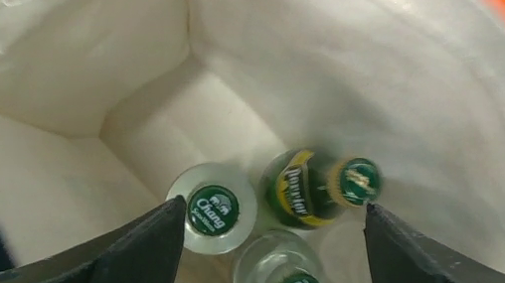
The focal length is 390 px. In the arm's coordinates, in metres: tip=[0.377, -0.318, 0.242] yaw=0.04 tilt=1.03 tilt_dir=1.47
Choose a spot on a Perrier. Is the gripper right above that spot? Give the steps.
Perrier: at (309, 186)
Where the gripper would land: (246, 211)
Error right in the image ≈ 0.039 m
Error up in the image ≈ 0.016 m
Image right, in the arm's axes = (cos(yaw), sin(yaw)) = (cos(0.04), sin(0.04)) = (0.999, 0.040)
Image up, in the arm's axes = (-sin(yaw), cos(yaw)) = (-0.040, 0.999)
Move = error right * image right + error up * image up = 0.039 * (0.999, 0.040) + 0.016 * (-0.040, 0.999) = (0.038, 0.018) m
Target = tip + move = (0.377, -0.318) + (0.038, 0.018) = (0.415, -0.300) m
Distance to move = sqrt(0.038^2 + 0.018^2) = 0.042 m
Lined up (within 0.02 m)? 0.042 >= 0.02, so no
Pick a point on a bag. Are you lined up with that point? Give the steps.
Bag: at (144, 51)
Where the gripper would land: (246, 211)
Error right in the image ≈ -0.073 m
Error up in the image ≈ 0.113 m
Image right, in the arm's axes = (cos(yaw), sin(yaw)) = (cos(0.04), sin(0.04)) = (0.999, 0.040)
Image up, in the arm's axes = (-sin(yaw), cos(yaw)) = (-0.040, 0.999)
Move = error right * image right + error up * image up = -0.073 * (0.999, 0.040) + 0.113 * (-0.040, 0.999) = (-0.077, 0.110) m
Target = tip + move = (0.377, -0.318) + (-0.077, 0.110) = (0.300, -0.208) m
Distance to move = sqrt((-0.077)^2 + 0.110^2) = 0.134 m
Lined up (within 0.02 m)? 0.134 >= 0.02, so no
